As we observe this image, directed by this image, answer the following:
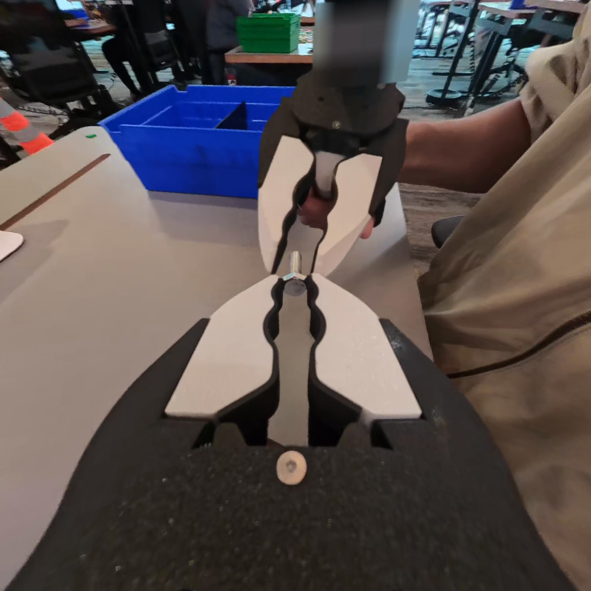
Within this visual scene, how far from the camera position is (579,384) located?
166 millimetres

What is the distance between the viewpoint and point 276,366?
0.076 metres

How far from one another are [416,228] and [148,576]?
1.733 m

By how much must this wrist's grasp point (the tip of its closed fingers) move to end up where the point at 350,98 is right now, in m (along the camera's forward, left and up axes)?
(0.022, -0.038, 0.122)

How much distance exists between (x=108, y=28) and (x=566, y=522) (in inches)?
155.60

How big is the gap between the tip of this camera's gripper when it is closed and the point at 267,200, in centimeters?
5.7

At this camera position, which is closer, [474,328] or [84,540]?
[84,540]

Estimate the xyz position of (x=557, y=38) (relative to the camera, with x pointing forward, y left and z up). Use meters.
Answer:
(1.802, -1.903, 1.871)

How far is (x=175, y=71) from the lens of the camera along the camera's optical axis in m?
3.611

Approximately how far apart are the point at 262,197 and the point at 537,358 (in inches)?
9.72

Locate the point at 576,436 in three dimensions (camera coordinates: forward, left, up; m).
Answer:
(0.160, -0.180, -0.091)

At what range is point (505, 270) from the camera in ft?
0.785

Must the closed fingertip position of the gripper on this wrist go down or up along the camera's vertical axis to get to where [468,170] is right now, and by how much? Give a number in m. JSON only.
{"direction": "up", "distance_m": 0.142}

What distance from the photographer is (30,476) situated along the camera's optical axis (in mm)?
178

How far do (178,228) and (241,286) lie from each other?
155mm

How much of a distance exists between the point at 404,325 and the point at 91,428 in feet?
0.945

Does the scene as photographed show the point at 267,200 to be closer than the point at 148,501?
No

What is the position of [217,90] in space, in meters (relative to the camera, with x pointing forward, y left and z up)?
(0.463, 0.145, 0.382)

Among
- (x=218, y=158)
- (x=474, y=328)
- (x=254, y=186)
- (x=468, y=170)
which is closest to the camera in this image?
(x=474, y=328)

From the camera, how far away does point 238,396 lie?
0.218ft

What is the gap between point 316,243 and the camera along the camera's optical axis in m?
0.333

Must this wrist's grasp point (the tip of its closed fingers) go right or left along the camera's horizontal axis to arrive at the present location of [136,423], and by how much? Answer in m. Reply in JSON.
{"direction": "left", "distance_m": 0.037}

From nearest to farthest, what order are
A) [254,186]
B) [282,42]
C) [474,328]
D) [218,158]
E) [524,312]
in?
[524,312], [474,328], [218,158], [254,186], [282,42]

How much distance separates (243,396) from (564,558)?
22.6 cm

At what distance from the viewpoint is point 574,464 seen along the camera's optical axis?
0.154m

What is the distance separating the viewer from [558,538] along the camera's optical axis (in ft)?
0.488

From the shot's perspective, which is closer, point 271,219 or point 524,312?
point 271,219
